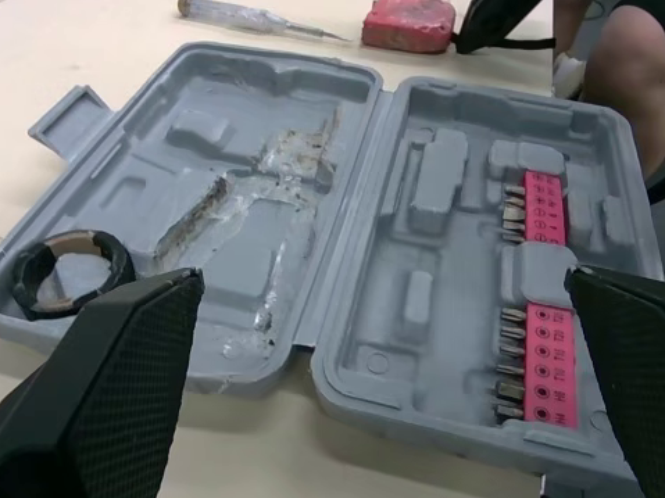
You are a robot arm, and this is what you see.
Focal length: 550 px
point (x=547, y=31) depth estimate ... 394 millimetres
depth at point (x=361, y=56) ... 353 millimetres
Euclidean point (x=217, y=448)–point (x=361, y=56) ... 266 millimetres
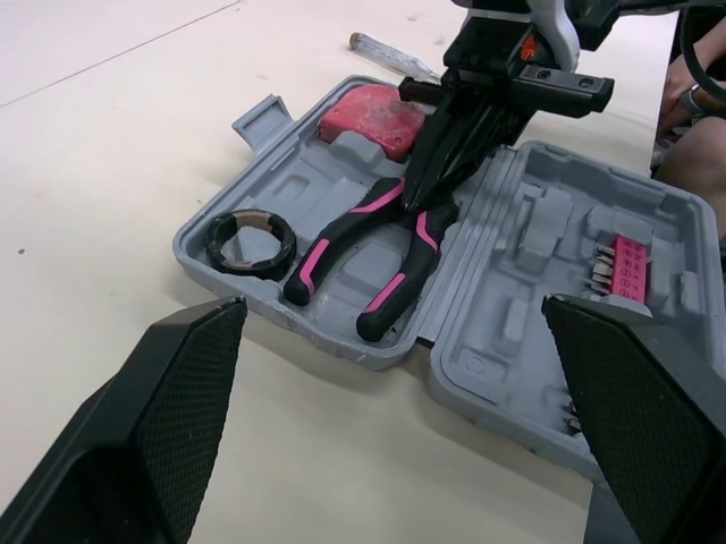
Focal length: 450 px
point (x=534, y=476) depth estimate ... 169 millimetres
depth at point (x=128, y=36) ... 356 millimetres
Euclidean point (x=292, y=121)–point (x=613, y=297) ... 200 millimetres
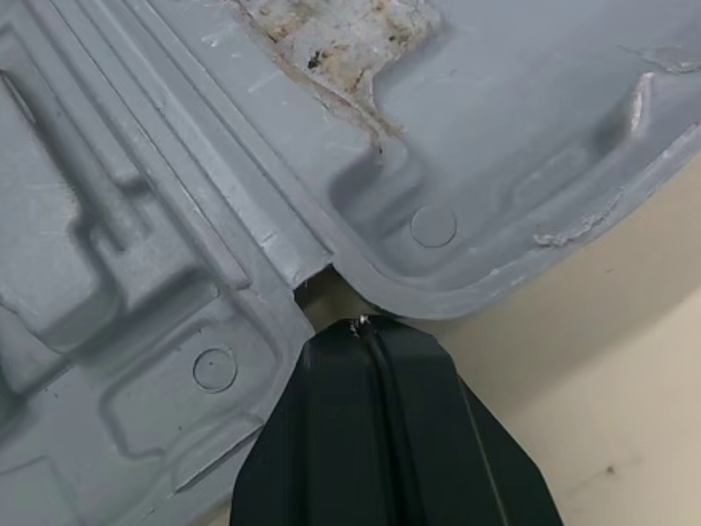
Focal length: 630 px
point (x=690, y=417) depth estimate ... 104 millimetres
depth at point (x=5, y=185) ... 115 millimetres
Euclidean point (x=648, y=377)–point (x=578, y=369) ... 11 millimetres
